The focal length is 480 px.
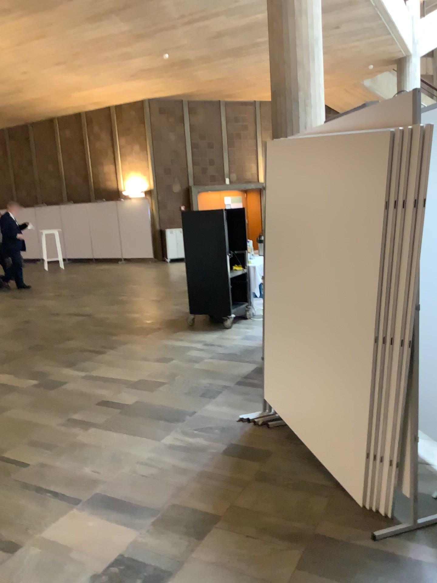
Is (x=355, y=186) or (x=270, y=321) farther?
(x=270, y=321)

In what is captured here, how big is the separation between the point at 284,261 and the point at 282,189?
44 cm

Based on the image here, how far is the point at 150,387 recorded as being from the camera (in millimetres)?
4230

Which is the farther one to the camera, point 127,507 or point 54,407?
point 54,407

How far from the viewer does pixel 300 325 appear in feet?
9.34

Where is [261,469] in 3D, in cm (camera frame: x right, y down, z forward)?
(25, 104, 281)

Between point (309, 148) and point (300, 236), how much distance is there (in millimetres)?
488

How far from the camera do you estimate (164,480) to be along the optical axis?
9.07 ft

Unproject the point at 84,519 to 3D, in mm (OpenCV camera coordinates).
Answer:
(-688, 1167, 2457)

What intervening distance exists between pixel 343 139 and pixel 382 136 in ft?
0.90

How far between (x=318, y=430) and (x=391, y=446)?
1.84ft

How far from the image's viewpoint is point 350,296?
2.32 meters

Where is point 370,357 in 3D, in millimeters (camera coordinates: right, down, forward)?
(696, 311, 2217)

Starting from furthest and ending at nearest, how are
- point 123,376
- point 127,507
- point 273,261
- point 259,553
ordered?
point 123,376 > point 273,261 > point 127,507 > point 259,553

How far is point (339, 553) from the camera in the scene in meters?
2.10

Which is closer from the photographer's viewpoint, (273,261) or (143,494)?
(143,494)

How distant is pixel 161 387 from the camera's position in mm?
4211

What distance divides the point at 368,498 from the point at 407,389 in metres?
0.63

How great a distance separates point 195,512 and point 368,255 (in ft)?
5.04

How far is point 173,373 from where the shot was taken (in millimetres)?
4543

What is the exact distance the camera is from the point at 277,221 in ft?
9.73

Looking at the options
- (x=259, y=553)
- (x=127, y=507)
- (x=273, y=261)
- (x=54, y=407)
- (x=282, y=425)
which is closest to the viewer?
(x=259, y=553)

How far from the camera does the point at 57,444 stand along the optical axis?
3.30 m
